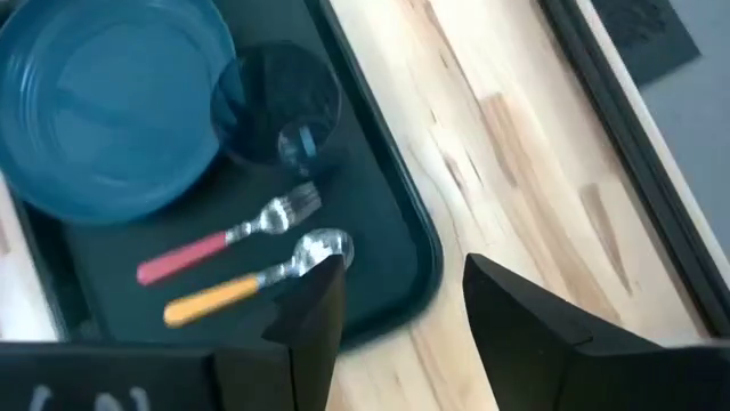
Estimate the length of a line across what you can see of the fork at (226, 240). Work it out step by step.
True span ~ 19.4 cm
Opposite edges: (140, 283), (318, 196)
Apparent span = sqrt((318 - 140)**2 + (283 - 196)**2) = 198 px
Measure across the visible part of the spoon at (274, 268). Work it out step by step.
True span ~ 19.3 cm
Opposite edges: (165, 307), (352, 241)
Apparent span = sqrt((352 - 165)**2 + (307 - 241)**2) = 198 px
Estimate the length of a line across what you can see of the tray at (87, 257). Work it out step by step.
True span ~ 35.5 cm
Opposite edges: (42, 285), (386, 127)
Apparent span = sqrt((386 - 42)**2 + (285 - 127)**2) = 379 px
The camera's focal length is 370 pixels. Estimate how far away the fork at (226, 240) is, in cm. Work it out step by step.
Distance from the camera = focal length * true span / apparent span = 370 * 19.4 / 198 = 36.3 cm
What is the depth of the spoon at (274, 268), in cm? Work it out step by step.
Distance from the camera = focal length * true span / apparent span = 370 * 19.3 / 198 = 36.1 cm
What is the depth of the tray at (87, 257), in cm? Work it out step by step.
Distance from the camera = focal length * true span / apparent span = 370 * 35.5 / 379 = 34.7 cm
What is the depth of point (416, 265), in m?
0.34
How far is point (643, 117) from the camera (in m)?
0.34
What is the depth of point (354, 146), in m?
0.36
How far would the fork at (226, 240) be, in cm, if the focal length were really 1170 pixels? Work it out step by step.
Distance from the camera = focal length * true span / apparent span = 1170 * 19.4 / 198 = 114.6 cm
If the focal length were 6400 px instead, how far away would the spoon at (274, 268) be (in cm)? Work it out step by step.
Distance from the camera = focal length * true span / apparent span = 6400 * 19.3 / 198 = 623.8 cm
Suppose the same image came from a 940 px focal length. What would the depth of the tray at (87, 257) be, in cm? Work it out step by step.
Distance from the camera = focal length * true span / apparent span = 940 * 35.5 / 379 = 88.0 cm
